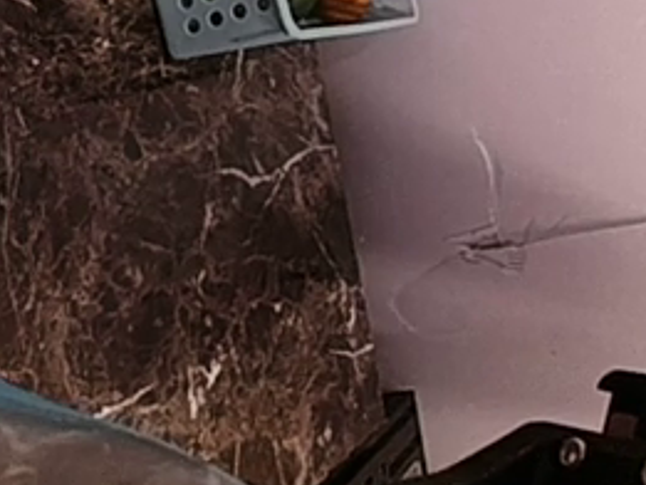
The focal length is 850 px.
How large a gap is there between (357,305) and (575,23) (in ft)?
0.988

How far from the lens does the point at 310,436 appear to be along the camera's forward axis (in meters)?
0.574

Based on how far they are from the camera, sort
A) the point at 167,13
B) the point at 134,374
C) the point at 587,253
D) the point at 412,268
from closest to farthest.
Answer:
the point at 134,374, the point at 167,13, the point at 587,253, the point at 412,268

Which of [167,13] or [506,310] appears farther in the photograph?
[506,310]

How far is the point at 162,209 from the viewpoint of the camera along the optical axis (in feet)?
1.482

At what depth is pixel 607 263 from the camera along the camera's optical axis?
2.311ft

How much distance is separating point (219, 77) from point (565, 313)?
0.377 meters

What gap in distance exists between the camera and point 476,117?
73.1 centimetres

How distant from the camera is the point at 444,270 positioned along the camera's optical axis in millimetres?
759

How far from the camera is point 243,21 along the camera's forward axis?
1.473 ft

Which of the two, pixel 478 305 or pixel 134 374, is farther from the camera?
pixel 478 305

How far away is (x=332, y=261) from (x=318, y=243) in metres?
0.027

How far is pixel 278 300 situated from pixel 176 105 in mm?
153

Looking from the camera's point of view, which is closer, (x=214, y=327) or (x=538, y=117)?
(x=214, y=327)

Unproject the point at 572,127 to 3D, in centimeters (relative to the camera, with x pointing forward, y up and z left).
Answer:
(70.0, 9.5, -21.4)

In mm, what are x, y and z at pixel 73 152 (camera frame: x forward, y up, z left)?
(386, 42, 117)

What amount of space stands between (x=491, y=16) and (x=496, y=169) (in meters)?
0.134

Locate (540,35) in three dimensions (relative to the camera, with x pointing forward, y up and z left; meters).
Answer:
(0.700, 0.175, -0.189)

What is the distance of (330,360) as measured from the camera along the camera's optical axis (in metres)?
0.626

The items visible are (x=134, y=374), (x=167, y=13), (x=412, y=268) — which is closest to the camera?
(x=134, y=374)

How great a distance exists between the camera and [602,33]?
68.0cm

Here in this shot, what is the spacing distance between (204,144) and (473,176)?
0.312 m

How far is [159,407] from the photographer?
0.422m
